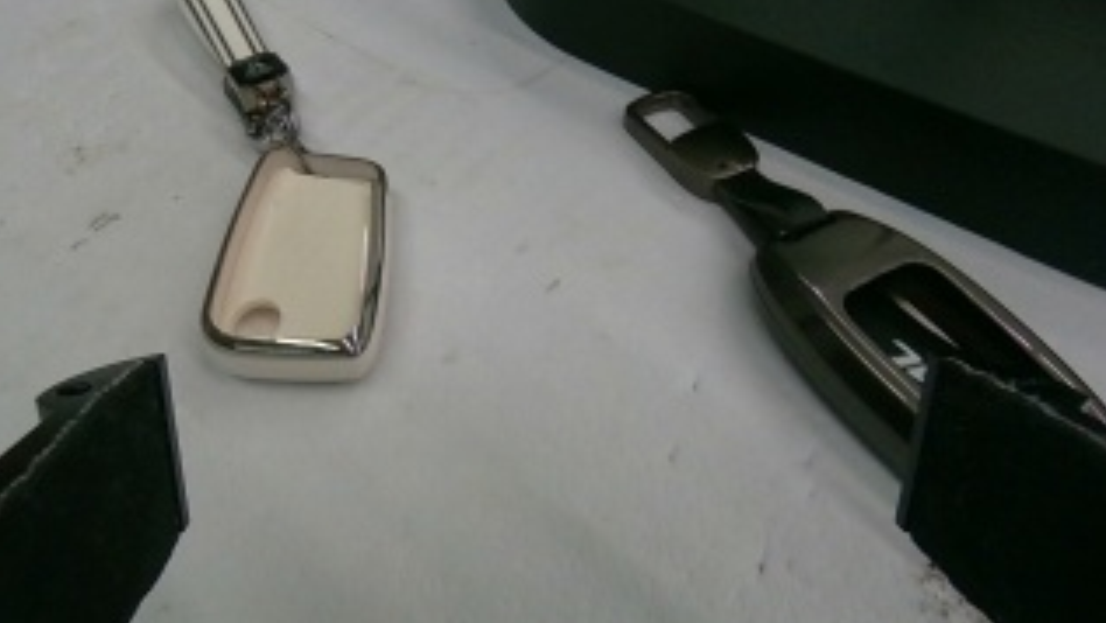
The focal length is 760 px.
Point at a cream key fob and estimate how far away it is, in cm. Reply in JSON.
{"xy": [292, 313], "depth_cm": 17.7}
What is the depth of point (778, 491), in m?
0.155
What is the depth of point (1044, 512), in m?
0.074
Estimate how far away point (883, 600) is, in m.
0.142
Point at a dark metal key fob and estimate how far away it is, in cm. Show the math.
Position in the image: (873, 309)
Endpoints: (789, 351), (905, 235)
Span in pixels = √((905 - 789)² + (351 - 235)²) = 164 px
Real span ≈ 3.7 cm
Depth = focal length × real span / span in pixels = 760 × 3.7 / 164 = 17.1 cm
